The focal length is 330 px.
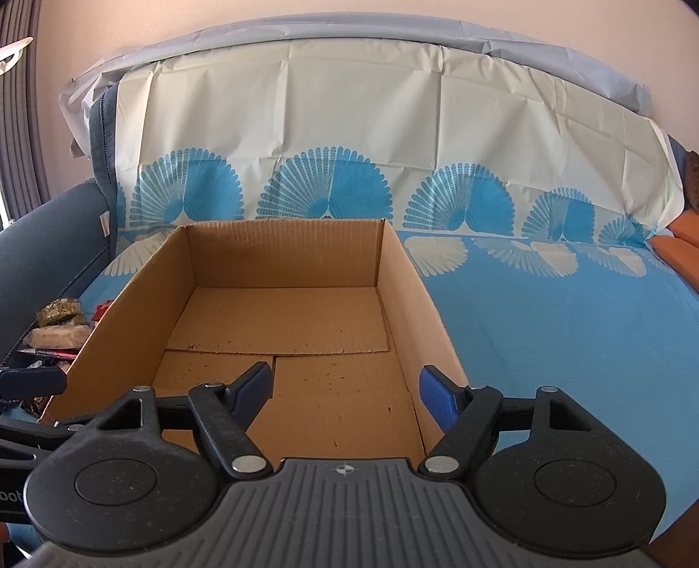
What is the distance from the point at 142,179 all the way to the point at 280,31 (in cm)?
41.7

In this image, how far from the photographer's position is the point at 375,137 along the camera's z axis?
0.60 meters

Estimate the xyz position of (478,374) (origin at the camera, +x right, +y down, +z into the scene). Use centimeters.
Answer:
(15.7, 9.6, 35.5)

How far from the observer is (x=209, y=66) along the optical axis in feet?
1.69

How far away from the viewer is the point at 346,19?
53.4 cm

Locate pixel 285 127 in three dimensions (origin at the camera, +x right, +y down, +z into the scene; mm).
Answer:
(-117, -322, 574)

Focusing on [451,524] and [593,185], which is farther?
[593,185]

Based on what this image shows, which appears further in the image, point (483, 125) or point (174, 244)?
point (483, 125)

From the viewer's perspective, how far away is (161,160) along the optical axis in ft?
1.81

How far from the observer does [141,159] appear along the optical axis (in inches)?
21.26

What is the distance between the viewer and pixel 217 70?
1.701 ft

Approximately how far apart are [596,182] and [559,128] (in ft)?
0.61

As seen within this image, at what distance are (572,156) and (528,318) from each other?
1.672ft

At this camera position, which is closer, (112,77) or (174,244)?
(174,244)

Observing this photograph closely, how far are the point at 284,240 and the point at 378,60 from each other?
449mm

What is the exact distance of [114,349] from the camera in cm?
23.6

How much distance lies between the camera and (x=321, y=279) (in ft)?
1.48

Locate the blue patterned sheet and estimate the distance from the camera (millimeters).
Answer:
[567, 332], 417 millimeters
